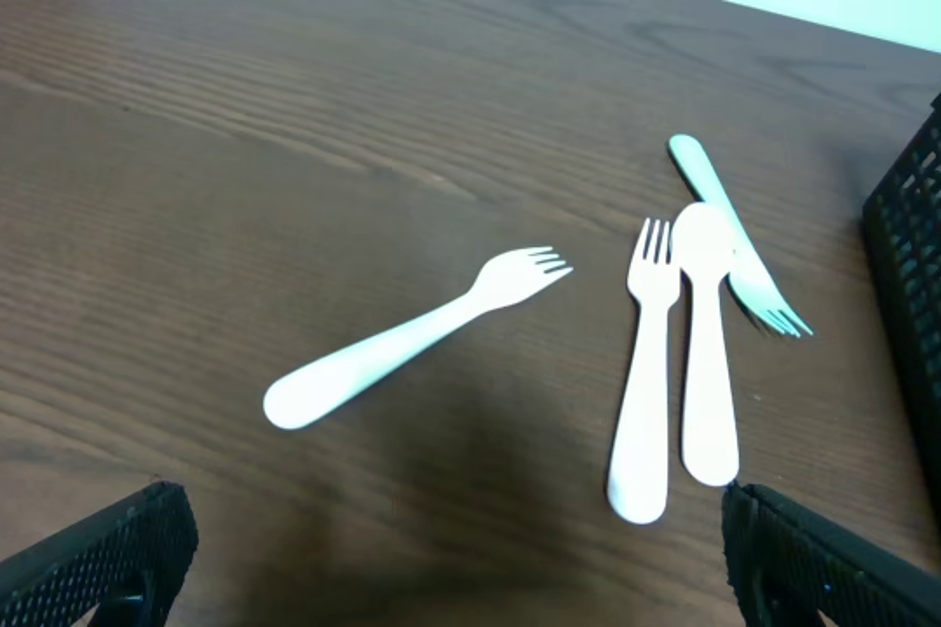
From the fingertips, how far forward (along the gripper axis) is the white plastic fork at pixel x=523, y=270?
Answer: 18.0 cm
From the fingertips, how far forward (along the gripper axis) is the black basket at pixel x=933, y=220?
Answer: 19.4 cm
From the fingertips, how far forward (along the gripper axis) is the spoon at pixel x=701, y=232?
Answer: 22.0 cm
Q: lateral offset of the white plastic fork at pixel x=523, y=270 from the end effector's fingertips.
Answer: Right: 3.5 cm
Is the black basket at pixel x=933, y=220 rightward of where the gripper currently is? Return a boolean.
Answer: True
Looking at the gripper, is the spoon at pixel x=701, y=232 off to its left or its right?
Answer: Right
